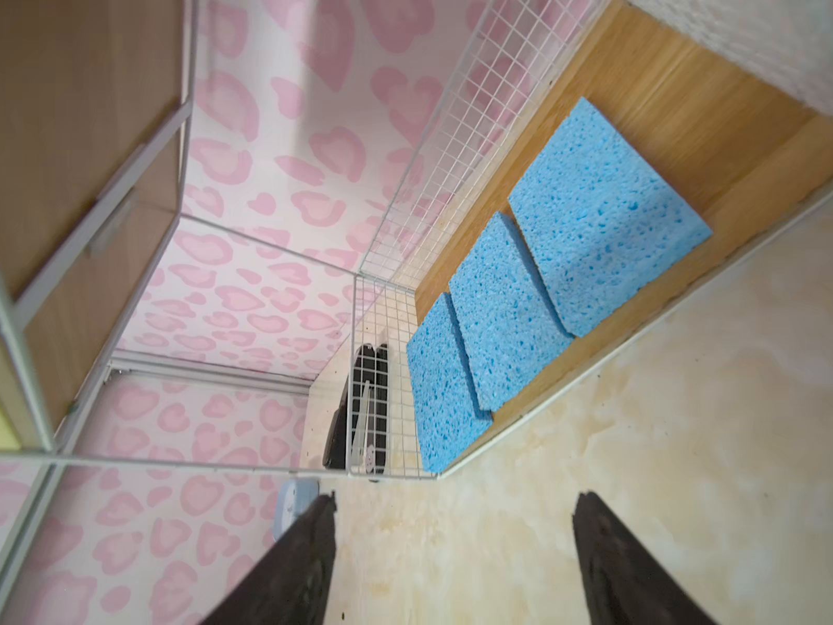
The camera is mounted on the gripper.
Using the camera on the wrist, should the hand be nudged up or down to point right at the bottom board at [686, 108]? Answer: Up.
Tell me whether the jaws would still fall short of the bottom board at [686, 108] once pushed 30 cm along their axis. Answer: No.
Estimate the left/right move needed to align the gripper with the bottom board at [686, 108]. Answer: 11.8 cm to the right.
